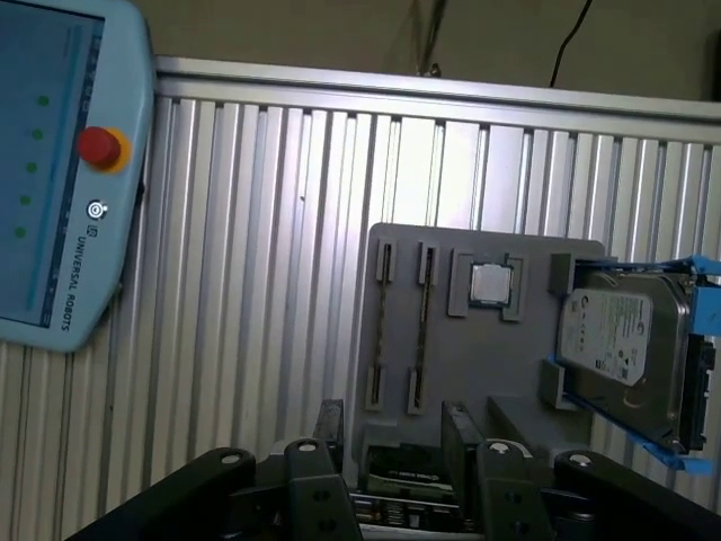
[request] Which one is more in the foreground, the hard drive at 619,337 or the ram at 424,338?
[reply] The hard drive
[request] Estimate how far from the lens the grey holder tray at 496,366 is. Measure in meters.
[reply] Around 0.390 meters
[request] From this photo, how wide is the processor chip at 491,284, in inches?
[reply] Around 1.3 inches
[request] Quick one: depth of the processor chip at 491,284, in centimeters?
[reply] Around 37.8 centimeters
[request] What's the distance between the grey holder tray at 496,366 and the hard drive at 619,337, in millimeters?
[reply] Around 114 millimeters
